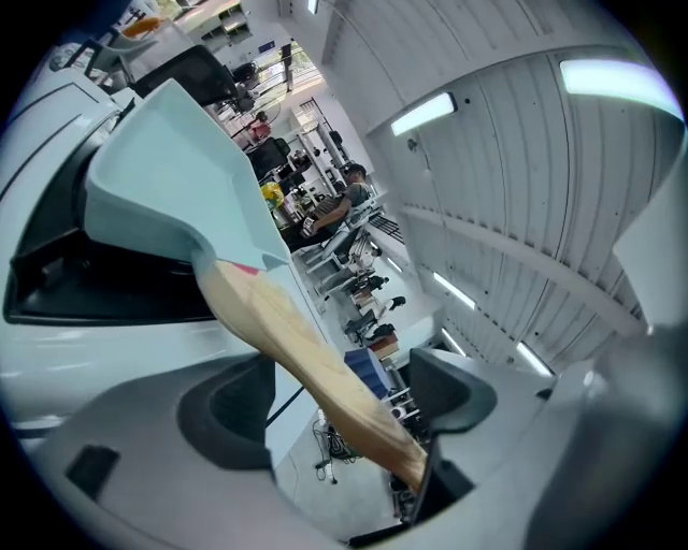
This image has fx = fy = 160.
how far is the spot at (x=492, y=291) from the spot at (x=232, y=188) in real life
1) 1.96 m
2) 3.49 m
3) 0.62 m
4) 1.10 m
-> 2
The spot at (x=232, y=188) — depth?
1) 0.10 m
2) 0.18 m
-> 2
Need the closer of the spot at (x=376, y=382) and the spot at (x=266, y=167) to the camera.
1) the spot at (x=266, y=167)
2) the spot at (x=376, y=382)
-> 2
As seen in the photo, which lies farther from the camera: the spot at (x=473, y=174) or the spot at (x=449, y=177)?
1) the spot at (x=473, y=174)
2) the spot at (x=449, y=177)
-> 2
